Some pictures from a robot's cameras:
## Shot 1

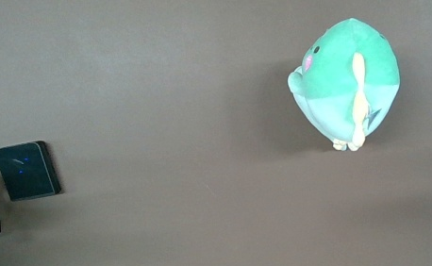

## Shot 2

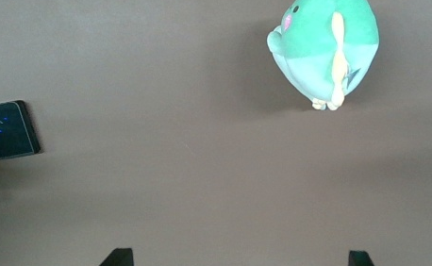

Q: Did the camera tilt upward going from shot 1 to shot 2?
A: No.
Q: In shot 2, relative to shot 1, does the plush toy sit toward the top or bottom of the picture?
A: Top.
